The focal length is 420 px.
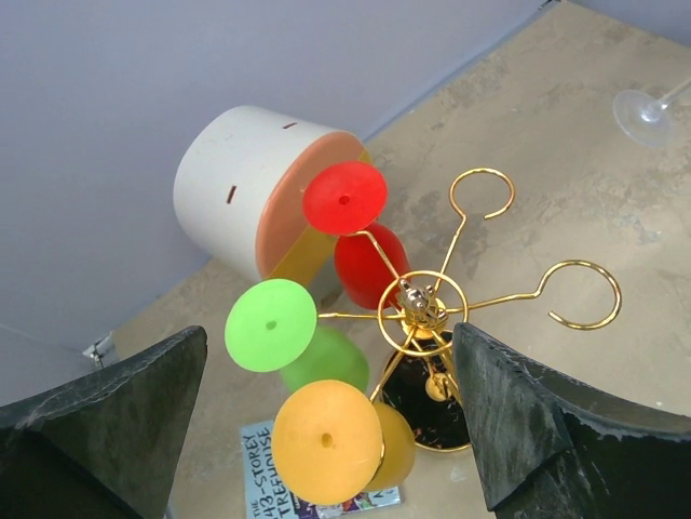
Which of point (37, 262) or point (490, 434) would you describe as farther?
point (37, 262)

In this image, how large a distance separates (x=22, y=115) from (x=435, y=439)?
623 millimetres

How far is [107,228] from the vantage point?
24.81 inches

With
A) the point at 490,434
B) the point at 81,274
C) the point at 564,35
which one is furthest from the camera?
the point at 564,35

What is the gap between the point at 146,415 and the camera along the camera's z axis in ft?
0.337

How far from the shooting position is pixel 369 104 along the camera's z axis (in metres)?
0.781

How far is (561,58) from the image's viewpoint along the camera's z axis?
0.782m

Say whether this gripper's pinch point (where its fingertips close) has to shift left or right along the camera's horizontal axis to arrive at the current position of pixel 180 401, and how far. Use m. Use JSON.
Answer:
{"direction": "left", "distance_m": 0.042}

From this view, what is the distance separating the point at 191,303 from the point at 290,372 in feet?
1.395

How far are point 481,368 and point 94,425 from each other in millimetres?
94

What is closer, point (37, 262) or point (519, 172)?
point (37, 262)

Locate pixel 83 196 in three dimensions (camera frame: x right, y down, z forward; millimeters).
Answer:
(-372, -93, 579)

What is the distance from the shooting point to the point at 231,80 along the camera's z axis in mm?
603

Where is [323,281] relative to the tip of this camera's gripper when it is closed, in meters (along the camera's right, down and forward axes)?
(-0.032, 0.002, 0.460)

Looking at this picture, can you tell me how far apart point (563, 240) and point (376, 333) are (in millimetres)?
308

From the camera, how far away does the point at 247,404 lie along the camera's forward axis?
61.9cm

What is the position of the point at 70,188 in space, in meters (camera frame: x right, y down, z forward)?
(-0.380, -0.101, 0.563)

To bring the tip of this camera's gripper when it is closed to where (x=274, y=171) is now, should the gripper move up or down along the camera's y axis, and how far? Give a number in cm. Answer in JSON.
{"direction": "up", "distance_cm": 12.8}

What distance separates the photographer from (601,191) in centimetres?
63.8

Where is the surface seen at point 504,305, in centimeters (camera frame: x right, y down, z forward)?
(21.8, 6.0, 59.5)

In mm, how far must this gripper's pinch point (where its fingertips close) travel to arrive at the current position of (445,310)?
176

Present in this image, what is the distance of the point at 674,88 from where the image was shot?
2.270ft

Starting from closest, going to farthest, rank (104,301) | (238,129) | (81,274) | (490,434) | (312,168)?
(490,434) < (312,168) < (238,129) < (81,274) < (104,301)

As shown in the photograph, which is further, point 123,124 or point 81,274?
point 81,274

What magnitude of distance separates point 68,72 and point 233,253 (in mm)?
281

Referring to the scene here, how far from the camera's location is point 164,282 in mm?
759

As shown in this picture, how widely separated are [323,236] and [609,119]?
530 millimetres
